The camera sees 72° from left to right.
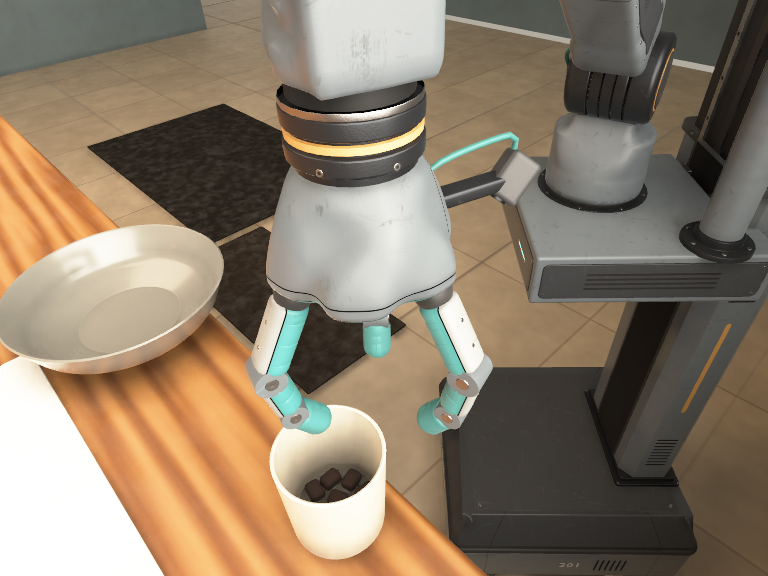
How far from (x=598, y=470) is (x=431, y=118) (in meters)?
2.696

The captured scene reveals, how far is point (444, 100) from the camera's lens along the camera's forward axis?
3.646 meters

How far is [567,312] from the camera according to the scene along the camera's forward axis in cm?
195.7

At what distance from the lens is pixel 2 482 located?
0.466m

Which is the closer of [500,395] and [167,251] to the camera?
[167,251]

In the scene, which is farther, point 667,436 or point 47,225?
point 667,436

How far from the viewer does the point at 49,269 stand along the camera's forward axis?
635mm

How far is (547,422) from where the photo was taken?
1286mm

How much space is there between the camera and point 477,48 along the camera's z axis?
4.561 metres

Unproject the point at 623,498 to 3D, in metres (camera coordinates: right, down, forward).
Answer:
(0.515, 0.452, 1.131)

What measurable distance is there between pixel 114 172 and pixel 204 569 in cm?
304.2

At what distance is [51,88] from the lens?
4134mm

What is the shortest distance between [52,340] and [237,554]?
0.342m

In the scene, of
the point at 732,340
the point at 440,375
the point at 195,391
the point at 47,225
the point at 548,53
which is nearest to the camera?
the point at 195,391

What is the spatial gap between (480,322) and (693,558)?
931 millimetres

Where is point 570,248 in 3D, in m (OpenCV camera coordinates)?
(0.250, -0.053, 0.706)

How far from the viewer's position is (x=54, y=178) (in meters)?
0.926

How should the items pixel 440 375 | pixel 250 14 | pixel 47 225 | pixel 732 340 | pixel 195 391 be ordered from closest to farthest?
pixel 195 391
pixel 47 225
pixel 732 340
pixel 440 375
pixel 250 14

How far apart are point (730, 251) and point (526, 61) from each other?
4045mm

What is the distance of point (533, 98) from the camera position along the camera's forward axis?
3.617 m

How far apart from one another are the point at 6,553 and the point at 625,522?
1098 mm

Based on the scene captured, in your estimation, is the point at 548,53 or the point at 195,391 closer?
the point at 195,391

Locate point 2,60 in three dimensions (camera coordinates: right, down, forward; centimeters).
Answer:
(-317.2, -189.1, 437.6)
